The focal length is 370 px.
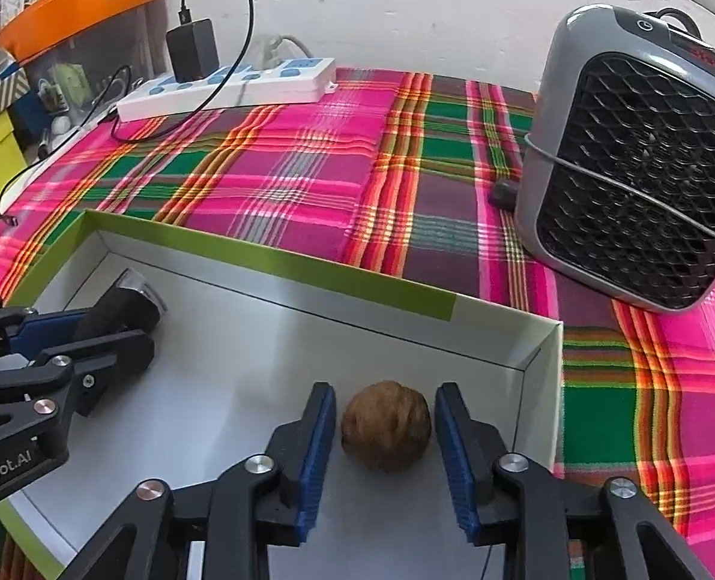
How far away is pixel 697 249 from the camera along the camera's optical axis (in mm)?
106

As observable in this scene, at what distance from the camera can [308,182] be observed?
0.222m

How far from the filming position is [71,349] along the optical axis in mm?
105

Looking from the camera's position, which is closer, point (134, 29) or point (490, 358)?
point (490, 358)

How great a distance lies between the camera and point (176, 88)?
31.7 centimetres

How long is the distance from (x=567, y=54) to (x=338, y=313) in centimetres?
13.7

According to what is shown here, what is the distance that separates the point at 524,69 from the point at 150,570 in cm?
49.7

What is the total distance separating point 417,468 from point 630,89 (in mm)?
154

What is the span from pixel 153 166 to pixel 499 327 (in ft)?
0.914

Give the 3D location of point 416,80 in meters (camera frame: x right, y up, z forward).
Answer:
(0.059, 0.225, 0.347)

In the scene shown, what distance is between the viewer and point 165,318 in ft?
0.519

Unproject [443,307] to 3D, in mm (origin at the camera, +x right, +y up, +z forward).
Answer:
(29, -6, 123)

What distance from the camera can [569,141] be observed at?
118 millimetres

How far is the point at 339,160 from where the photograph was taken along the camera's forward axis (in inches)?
9.35

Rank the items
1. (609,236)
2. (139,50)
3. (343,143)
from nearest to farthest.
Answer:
(609,236) → (343,143) → (139,50)

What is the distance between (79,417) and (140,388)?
0.125 ft

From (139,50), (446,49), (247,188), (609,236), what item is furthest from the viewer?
(139,50)

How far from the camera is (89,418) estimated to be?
0.126 meters

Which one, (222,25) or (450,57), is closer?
(450,57)

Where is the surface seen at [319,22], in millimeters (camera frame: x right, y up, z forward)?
(-55, 344, 383)

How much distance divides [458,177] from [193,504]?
0.718 feet

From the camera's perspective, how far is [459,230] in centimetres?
19.1

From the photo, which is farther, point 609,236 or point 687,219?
point 609,236
